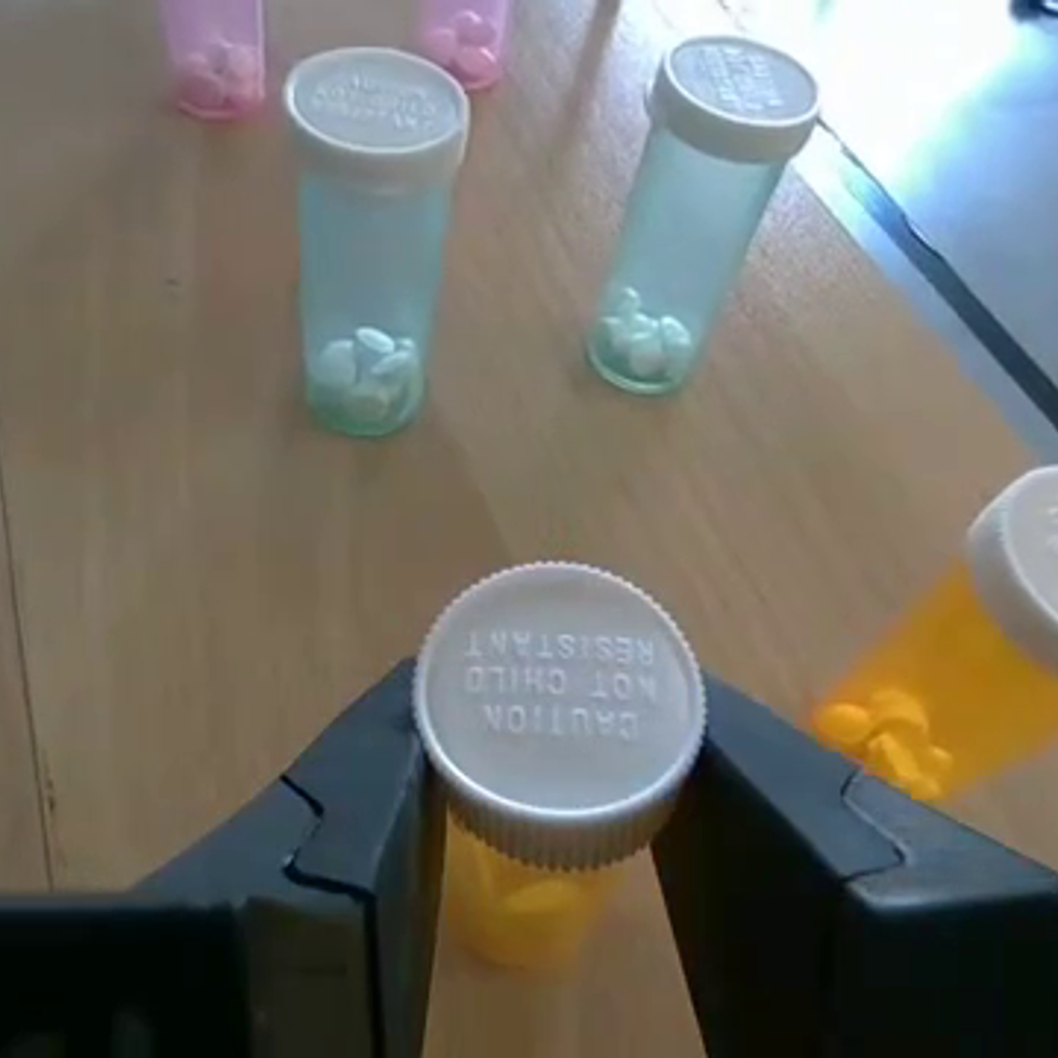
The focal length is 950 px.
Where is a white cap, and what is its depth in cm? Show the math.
Position in the image: (556, 739)
Edges: (505, 571), (624, 856)
Size in pixels = sqrt((624 - 505)**2 + (856 - 571)**2) = 309 px
Real size ~ 2.8 cm
Distance from the camera = focal length * real size / size in pixels = 950 * 2.8 / 309 = 8.6 cm
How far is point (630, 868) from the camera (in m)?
0.14
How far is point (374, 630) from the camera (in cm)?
15.5
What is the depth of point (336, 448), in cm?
17.5
